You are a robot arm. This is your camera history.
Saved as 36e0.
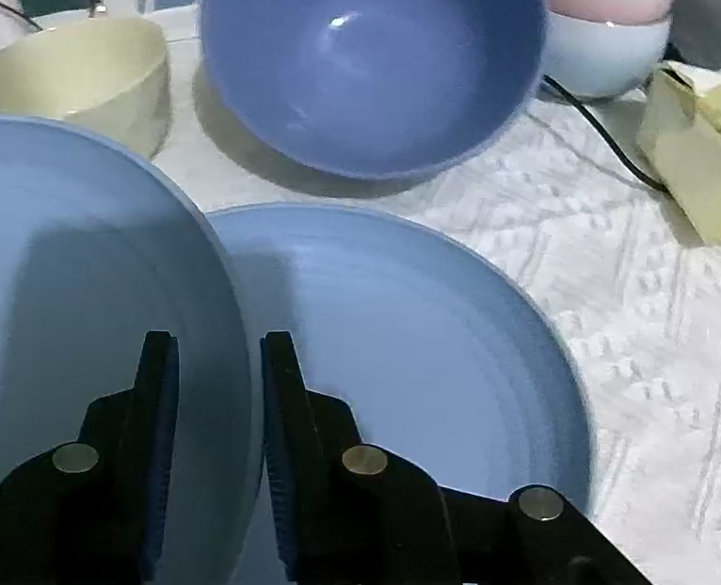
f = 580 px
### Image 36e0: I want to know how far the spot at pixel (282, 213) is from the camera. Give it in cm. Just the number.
22.7

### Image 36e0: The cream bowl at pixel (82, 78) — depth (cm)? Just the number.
30.5

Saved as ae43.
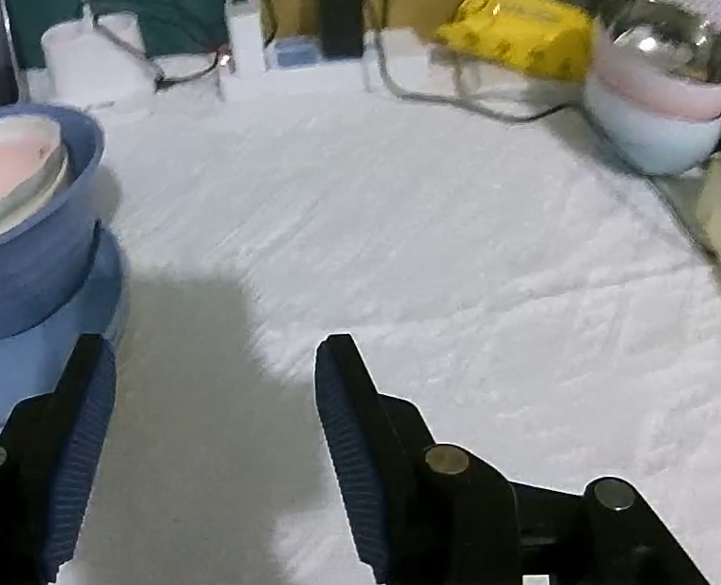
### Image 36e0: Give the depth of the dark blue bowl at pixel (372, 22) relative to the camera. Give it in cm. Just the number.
30.5

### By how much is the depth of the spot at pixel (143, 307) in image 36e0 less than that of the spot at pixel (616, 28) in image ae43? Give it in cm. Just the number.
23.2

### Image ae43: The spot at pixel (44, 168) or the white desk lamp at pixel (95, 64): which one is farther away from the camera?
white desk lamp at pixel (95, 64)

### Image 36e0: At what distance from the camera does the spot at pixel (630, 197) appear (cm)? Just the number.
28.0

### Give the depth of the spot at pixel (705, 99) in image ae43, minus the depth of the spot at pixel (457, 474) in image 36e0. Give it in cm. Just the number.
13.6

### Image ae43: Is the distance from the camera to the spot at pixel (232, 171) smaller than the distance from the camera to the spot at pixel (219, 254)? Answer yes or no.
No.

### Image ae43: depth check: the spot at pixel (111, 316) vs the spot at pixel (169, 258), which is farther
spot at pixel (169, 258)

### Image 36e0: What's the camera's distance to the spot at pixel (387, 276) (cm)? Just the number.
22.8

